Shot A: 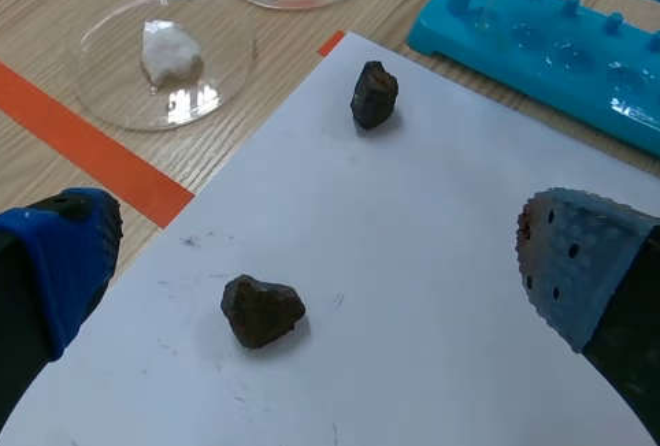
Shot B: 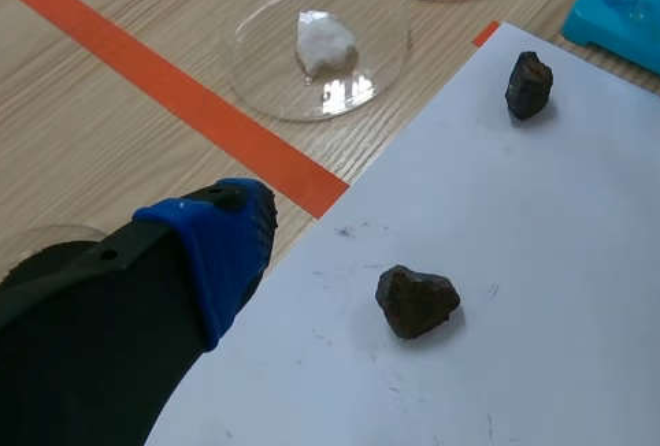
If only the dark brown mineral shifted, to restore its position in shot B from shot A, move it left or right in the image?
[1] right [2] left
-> 1
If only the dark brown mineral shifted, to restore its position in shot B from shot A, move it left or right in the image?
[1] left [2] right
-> 2
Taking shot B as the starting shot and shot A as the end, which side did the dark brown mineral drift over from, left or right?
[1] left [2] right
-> 2
